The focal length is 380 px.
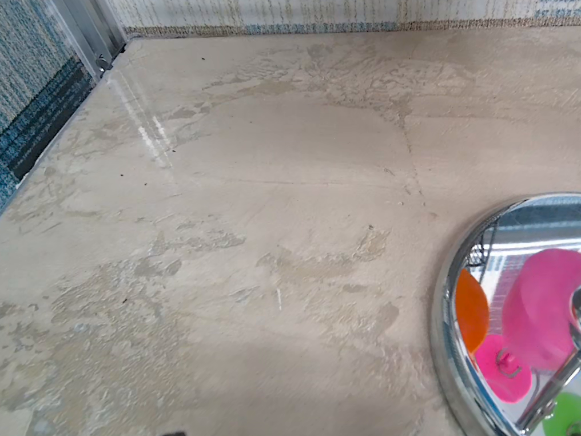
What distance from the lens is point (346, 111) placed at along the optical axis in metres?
0.291

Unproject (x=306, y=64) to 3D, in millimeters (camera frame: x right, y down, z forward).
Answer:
(16, -122, 340)

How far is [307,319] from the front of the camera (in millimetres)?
191

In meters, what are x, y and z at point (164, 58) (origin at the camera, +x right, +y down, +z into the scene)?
(-0.106, -0.133, 0.383)

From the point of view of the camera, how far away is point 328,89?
31.3cm

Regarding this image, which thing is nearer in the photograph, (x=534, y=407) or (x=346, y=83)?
(x=534, y=407)

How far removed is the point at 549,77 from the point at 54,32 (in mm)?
453

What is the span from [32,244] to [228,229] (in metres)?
0.114

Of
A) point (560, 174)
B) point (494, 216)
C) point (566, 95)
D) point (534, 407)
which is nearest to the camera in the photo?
point (534, 407)

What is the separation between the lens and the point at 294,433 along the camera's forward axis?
16.0cm

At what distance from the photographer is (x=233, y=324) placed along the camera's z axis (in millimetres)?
199

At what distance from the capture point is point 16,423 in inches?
7.58

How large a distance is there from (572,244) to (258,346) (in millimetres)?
161

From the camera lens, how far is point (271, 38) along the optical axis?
37.7 centimetres

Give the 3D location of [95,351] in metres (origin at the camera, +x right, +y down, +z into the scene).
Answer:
(-0.090, 0.061, 0.207)

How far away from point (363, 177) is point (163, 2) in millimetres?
296

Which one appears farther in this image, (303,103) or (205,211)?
(303,103)

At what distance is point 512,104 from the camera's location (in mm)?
263

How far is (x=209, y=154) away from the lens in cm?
28.7

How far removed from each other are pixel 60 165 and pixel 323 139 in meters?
0.182

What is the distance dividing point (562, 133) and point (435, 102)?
9.3 cm

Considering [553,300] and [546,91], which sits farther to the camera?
[546,91]

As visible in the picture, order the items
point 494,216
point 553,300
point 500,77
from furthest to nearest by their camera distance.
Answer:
point 500,77, point 494,216, point 553,300
